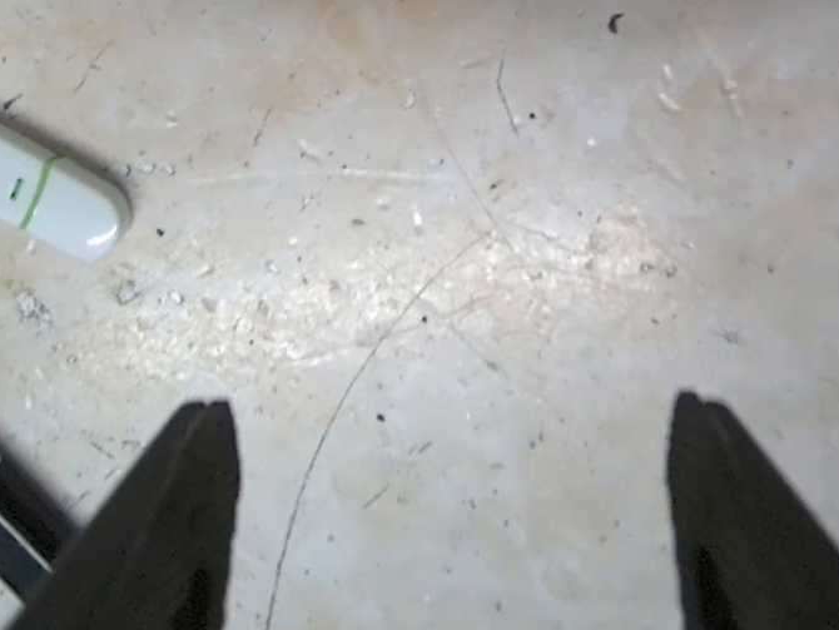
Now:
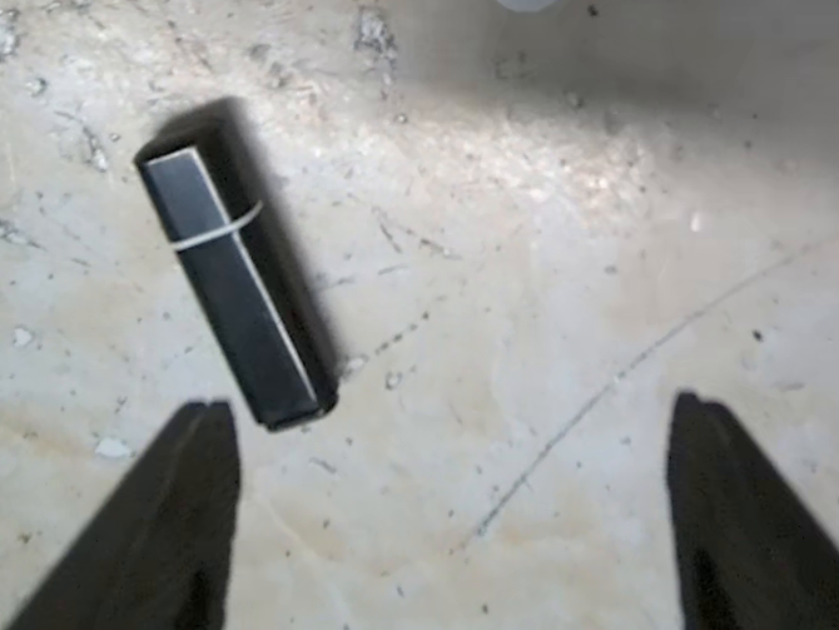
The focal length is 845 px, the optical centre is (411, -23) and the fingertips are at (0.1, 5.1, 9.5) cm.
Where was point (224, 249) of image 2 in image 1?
out of view
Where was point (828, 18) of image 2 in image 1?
[312, 172]
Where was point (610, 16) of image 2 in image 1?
[174, 232]
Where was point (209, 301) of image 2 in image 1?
out of view
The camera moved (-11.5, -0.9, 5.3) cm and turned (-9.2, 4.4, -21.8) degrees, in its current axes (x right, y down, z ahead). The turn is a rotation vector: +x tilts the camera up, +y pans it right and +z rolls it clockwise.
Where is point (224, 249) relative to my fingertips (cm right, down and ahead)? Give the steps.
Match in image 1: out of view, so can't triangulate
Depth ≈ 14.8 cm
Right of the camera ≈ -3.3 cm
Down from the camera ≈ 4.5 cm
From the fingertips = (right, down, depth) − fingertips = (-3.3, 4.5, 14.8) − (0.1, 5.1, 9.5) = (-3.4, -0.6, 5.3) cm
If I closed now, would that point be between the fingertips? no
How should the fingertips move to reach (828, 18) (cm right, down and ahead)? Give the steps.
Match in image 1: (312, 172)
Lens distortion: small
Without the rotation = (312, 172) rotated by (9.2, -4.4, 21.8) degrees = (210, -24)
Parallax in x = 210 − 828 = -618 px
Pixels from centre = 210 − 411 = -201 px
Depth = (focal length × move right − pixels from centre × move ahead) ÷ parallax = (845 × (-11.5) − (-201) × 5.3) ÷ (-618) = (-9717.5 − (-1065.3)) ÷ (-618) = -8652.2 ÷ (-618) = 14.0 cm
Right of the camera = (x − centre x) × depth ÷ focal length = (828 − 411) × 14.0 ÷ 845 = 6.9 cm
Down from the camera = (y − centre y) × depth ÷ focal length = (18 − (-23)) × 14.0 ÷ 845 = 0.7 cm
From the fingertips = (right, down, depth) − fingertips = (6.9, 0.7, 14.0) − (0.1, 5.1, 9.5) = (6.8, -4.4, 4.5) cm
If I closed now, would that point be between the fingertips? no
